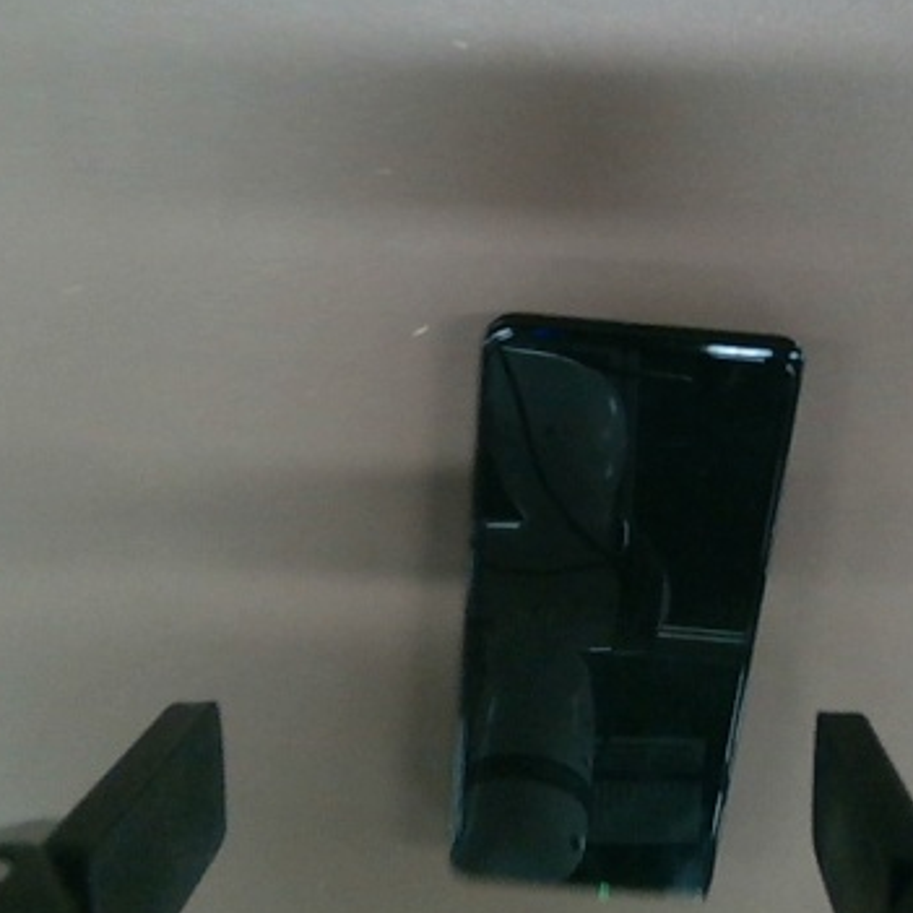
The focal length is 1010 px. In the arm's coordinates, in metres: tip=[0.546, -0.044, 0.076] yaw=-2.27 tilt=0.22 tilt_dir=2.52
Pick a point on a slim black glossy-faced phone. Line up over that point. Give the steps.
Slim black glossy-faced phone: pixel (630, 440)
Going straight down, the gripper lands at: (538, 523)
Error right in the image ~ 0.021 m
Error up in the image ~ 0.020 m
Image right, in the arm's axes = (cos(yaw), sin(yaw)) = (cos(-2.27), sin(-2.27)) = (-0.644, -0.765)
Image up, in the arm's axes = (-sin(yaw), cos(yaw)) = (0.765, -0.644)
Move = error right * image right + error up * image up = 0.021 * (-0.644, -0.765) + 0.020 * (0.765, -0.644) = (0.002, -0.029) m
Target = tip + move = (0.546, -0.044) + (0.002, -0.029) = (0.548, -0.073) m
Distance to move = sqrt(0.002**2 + (-0.029)**2) = 0.029 m
Lined up before moving (within 0.02 m)? 0.029 >= 0.02, so no
